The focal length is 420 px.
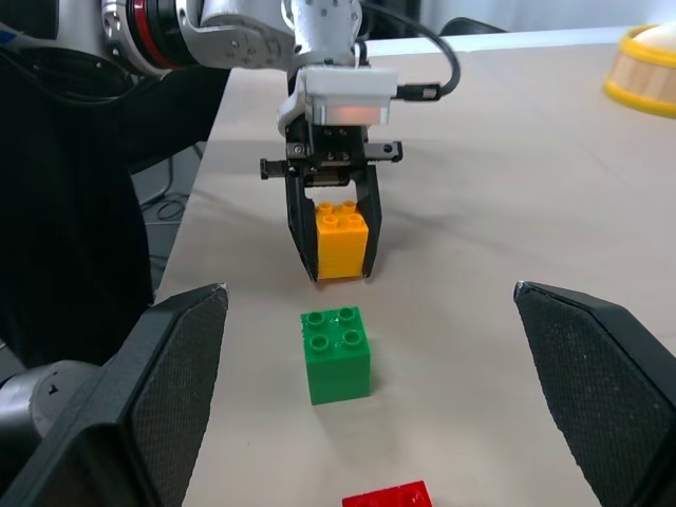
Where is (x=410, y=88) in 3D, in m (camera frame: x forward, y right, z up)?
(0.243, 0.045, 0.096)

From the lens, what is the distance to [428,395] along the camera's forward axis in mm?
205

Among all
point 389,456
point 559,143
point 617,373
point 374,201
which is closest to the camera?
point 617,373

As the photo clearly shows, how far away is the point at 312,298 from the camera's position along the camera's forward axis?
0.847ft

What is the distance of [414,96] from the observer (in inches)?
9.64

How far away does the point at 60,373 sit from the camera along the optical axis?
0.349 m

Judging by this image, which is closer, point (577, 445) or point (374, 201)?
point (577, 445)

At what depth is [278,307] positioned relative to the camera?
253 millimetres

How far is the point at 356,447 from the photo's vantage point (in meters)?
0.188

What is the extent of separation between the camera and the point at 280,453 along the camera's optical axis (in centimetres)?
18.6

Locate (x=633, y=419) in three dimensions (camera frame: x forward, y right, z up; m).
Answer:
(0.064, 0.046, -0.026)

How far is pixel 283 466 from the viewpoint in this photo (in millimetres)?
182

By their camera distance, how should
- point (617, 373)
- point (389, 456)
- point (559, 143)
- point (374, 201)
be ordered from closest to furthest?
point (617, 373), point (389, 456), point (374, 201), point (559, 143)

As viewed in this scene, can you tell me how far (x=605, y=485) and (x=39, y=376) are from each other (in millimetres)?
397

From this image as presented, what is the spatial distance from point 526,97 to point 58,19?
489 mm

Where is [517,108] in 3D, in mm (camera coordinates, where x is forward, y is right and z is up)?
(489, 217, 172)

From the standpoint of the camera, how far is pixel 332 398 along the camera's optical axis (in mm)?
202

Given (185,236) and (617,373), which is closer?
(617,373)

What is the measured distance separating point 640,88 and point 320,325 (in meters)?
0.507

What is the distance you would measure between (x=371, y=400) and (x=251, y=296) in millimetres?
100

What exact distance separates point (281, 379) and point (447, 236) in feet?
0.518

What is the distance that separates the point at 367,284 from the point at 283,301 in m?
0.054

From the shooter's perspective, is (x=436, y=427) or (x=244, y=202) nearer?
(x=436, y=427)
